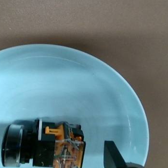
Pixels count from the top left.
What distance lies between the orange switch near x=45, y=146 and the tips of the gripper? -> about 1.4 centimetres
